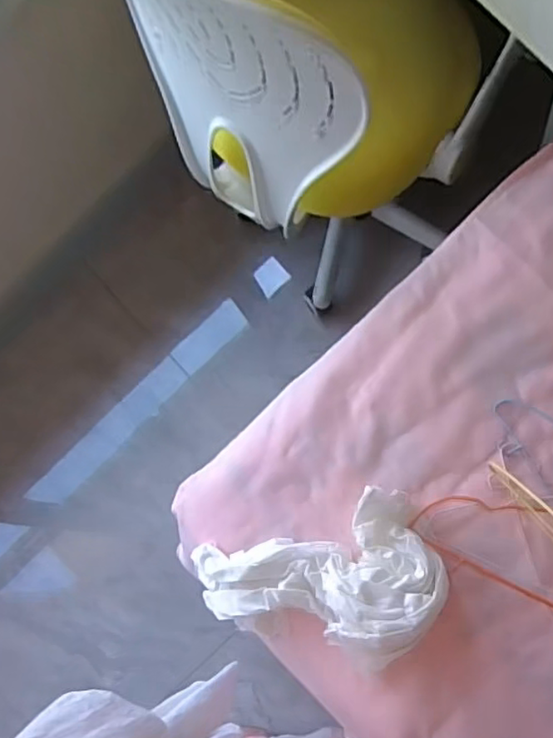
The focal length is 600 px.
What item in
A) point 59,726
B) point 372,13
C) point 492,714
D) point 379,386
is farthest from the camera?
point 372,13

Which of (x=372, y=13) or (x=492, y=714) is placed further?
(x=372, y=13)

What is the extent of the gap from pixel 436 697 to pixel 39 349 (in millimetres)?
1184

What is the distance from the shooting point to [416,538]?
0.701m

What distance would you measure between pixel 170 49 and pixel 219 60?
12.5 centimetres

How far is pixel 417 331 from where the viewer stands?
0.824 meters

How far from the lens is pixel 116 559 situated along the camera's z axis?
131.4cm

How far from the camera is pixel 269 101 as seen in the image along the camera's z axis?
2.960ft

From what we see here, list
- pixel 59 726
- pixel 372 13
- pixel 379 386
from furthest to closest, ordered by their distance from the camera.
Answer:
pixel 372 13, pixel 379 386, pixel 59 726

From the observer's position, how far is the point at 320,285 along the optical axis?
1304 mm

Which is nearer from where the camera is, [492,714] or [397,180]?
[492,714]

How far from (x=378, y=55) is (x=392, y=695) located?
870mm

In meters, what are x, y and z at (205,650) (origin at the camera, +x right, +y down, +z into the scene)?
(-0.150, 0.588, 1.182)

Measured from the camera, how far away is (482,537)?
0.715 metres

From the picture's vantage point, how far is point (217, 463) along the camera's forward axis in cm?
85.8

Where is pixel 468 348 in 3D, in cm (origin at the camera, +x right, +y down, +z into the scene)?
(25.4, -1.9, 79.3)

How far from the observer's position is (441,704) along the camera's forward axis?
664mm

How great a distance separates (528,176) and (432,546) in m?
0.497

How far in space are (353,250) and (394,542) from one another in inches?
30.27

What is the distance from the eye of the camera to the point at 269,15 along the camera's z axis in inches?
30.03

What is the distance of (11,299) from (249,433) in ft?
2.735

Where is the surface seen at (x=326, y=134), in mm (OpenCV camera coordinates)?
(76, -275, 888)
